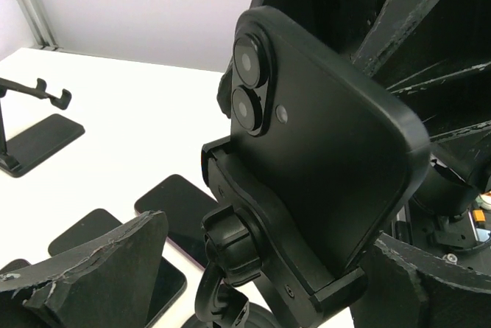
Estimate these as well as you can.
[INFO] distance from fingertips to the black phone stand at pixel (18, 154): 0.42 m
